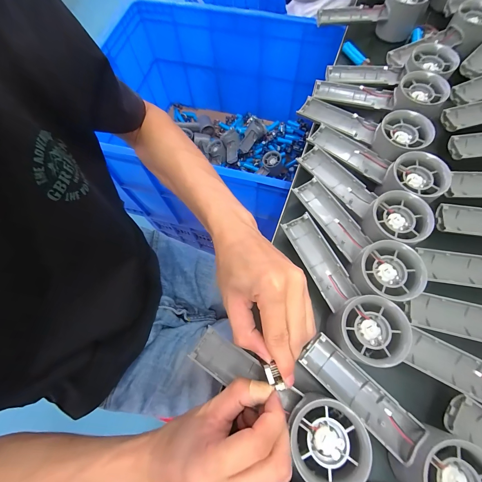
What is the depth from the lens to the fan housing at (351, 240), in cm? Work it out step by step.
Edge pixels: (292, 190), (425, 287)
Real size across the view ≈ 17.4 cm
Apparent size = √((425 - 292)² + (287 - 190)²) = 165 px
Focal length ≈ 260 px
Depth = focal length × real size / apparent size = 260 × 17.4 / 165 = 27.4 cm
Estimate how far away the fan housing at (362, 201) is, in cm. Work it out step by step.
Edge pixels: (298, 160), (434, 226)
Real size across the view ≈ 17.0 cm
Apparent size = √((434 - 298)² + (226 - 160)²) = 151 px
Depth = focal length × real size / apparent size = 260 × 17.0 / 151 = 29.3 cm
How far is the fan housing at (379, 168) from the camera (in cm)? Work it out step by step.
Edge pixels: (308, 140), (451, 178)
Real size across the view ≈ 17.7 cm
Apparent size = √((451 - 308)² + (178 - 140)²) = 148 px
Depth = focal length × real size / apparent size = 260 × 17.7 / 148 = 31.1 cm
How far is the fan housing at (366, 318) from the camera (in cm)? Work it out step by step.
Edge pixels: (282, 227), (407, 356)
Real size across the view ≈ 18.4 cm
Apparent size = √((407 - 282)² + (356 - 227)²) = 180 px
Depth = focal length × real size / apparent size = 260 × 18.4 / 180 = 26.6 cm
